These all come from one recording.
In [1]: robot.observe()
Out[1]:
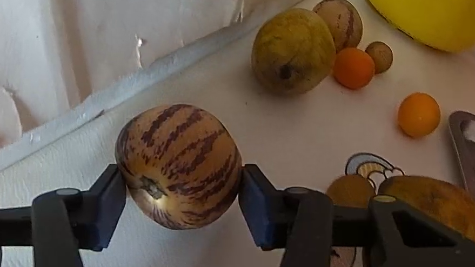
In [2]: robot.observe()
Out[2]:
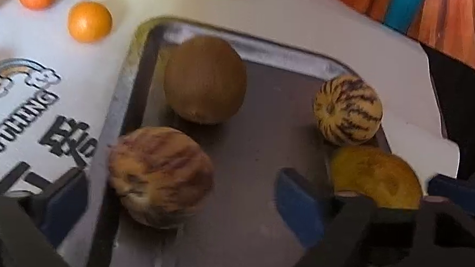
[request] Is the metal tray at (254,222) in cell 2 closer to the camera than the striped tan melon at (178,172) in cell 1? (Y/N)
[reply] N
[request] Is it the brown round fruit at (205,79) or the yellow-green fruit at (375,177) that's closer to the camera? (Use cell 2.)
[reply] the yellow-green fruit
